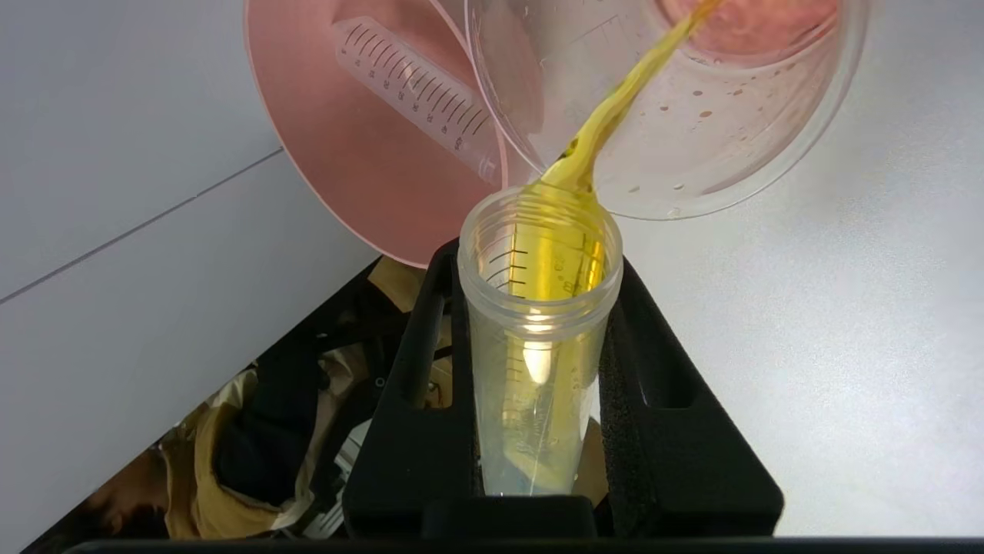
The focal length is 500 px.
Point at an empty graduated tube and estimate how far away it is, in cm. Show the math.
Location: (415, 85)
Opposite edges: (403, 116), (441, 69)
Apparent size = √((441 − 403)² + (116 − 69)²) = 60 px
Real size ≈ 2.8 cm
Distance from the camera = focal length × real size / apparent size = 500 × 2.8 / 60 = 23.3 cm
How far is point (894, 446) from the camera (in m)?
0.24
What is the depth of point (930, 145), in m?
0.17
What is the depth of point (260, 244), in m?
0.51
